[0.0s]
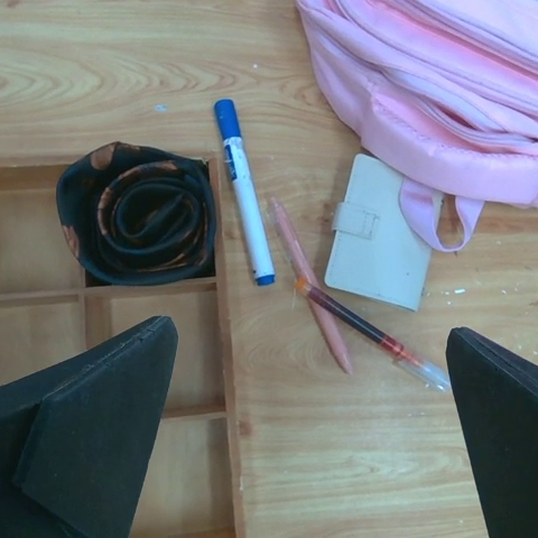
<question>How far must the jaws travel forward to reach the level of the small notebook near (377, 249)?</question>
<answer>approximately 0.16 meters</answer>
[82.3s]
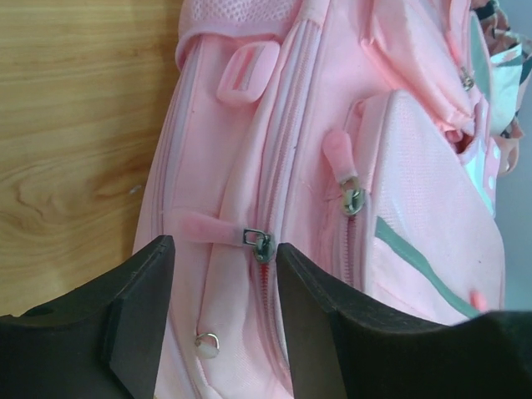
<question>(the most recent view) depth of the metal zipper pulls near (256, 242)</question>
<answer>approximately 0.15 meters</answer>
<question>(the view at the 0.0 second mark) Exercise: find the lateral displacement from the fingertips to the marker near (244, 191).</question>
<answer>left 0.05 meters</answer>
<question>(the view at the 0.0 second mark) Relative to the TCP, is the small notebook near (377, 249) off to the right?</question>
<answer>yes</answer>
